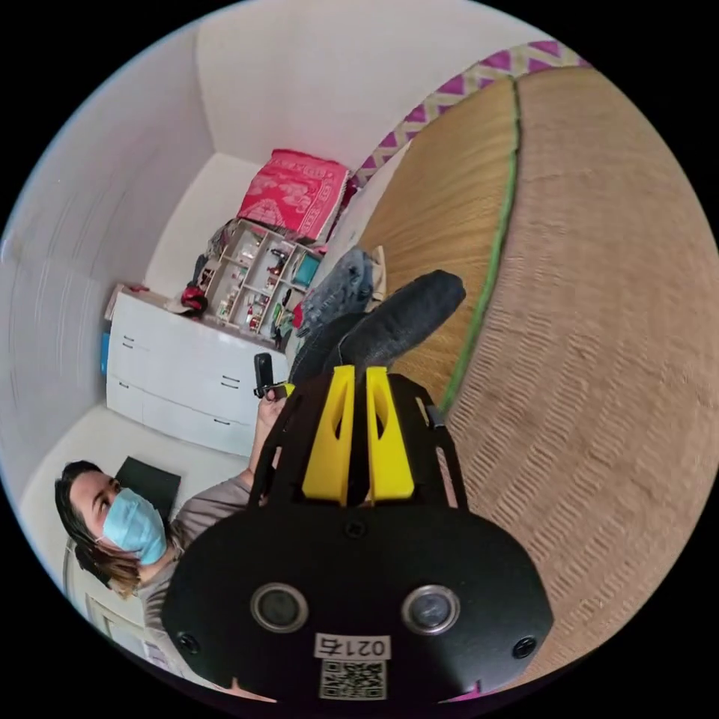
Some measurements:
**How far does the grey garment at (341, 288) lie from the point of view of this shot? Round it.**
0.6 metres.

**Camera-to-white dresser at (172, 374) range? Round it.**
1.6 metres.

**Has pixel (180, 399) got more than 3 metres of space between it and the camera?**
No.

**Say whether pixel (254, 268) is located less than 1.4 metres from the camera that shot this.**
No.

